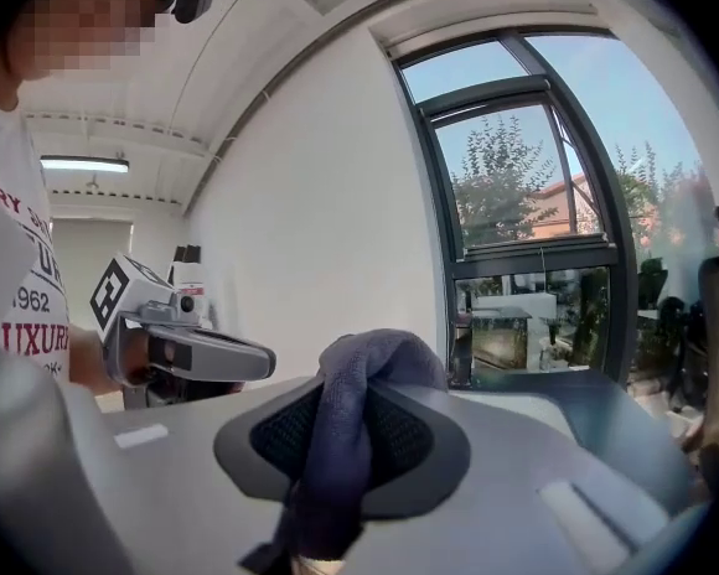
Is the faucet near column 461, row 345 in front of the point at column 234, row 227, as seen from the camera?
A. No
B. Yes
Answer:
B. Yes
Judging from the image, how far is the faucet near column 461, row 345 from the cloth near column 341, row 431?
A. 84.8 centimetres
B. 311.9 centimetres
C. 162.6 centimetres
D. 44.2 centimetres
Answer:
D. 44.2 centimetres
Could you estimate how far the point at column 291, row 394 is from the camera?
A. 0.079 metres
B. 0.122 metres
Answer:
A. 0.079 metres
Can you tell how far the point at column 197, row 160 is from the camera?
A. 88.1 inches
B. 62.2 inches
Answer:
B. 62.2 inches
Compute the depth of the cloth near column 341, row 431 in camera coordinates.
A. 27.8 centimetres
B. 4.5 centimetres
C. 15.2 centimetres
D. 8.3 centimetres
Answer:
D. 8.3 centimetres
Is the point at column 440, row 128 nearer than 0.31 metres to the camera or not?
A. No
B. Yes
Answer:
A. No
